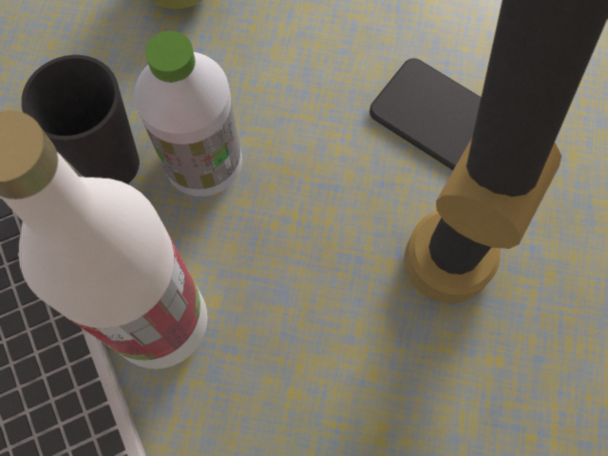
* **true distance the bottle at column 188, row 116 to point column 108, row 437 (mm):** 235
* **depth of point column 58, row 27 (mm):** 640
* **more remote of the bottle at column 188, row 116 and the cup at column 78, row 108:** cup
